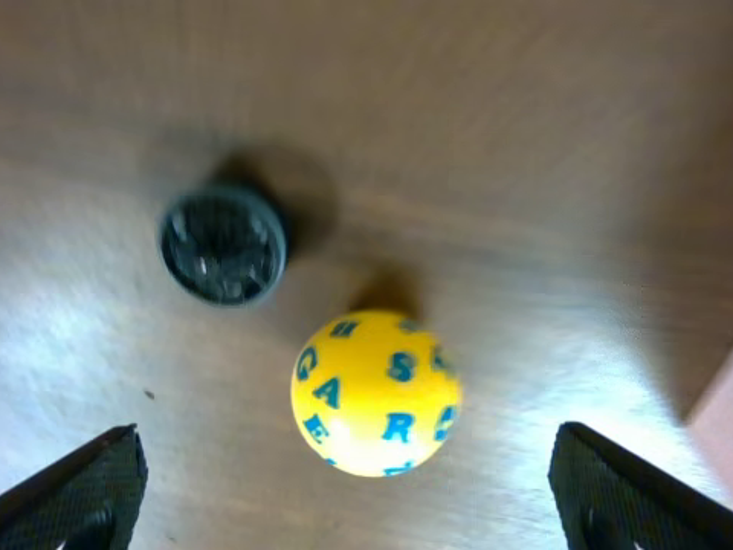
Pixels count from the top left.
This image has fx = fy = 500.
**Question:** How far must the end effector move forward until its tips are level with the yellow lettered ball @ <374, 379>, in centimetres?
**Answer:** 6.9 cm

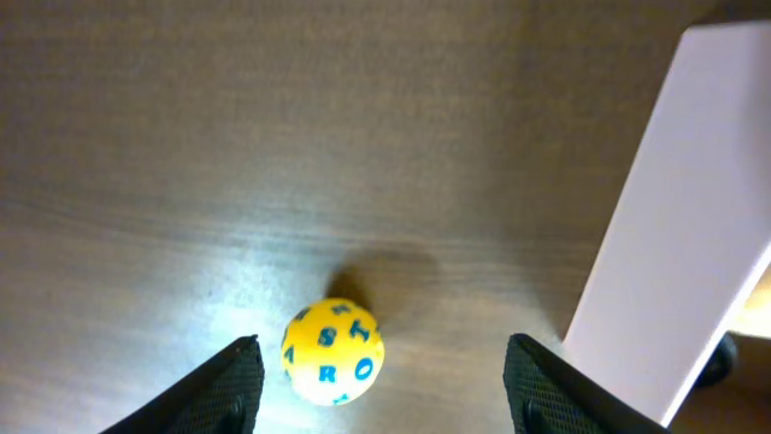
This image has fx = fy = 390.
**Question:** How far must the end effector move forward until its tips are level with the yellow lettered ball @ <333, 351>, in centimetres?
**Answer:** 9.9 cm

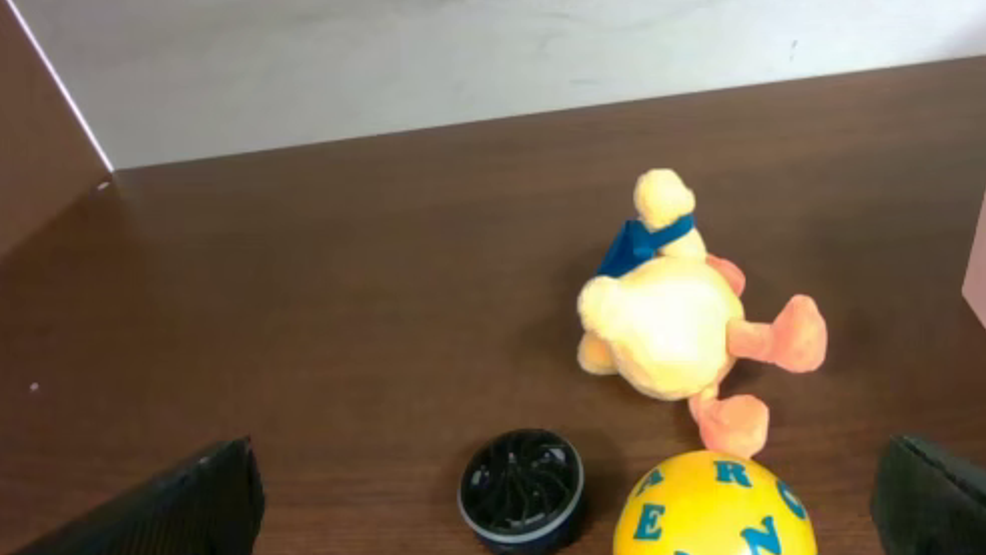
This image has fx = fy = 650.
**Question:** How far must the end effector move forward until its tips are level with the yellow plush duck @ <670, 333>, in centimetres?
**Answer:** 16.8 cm

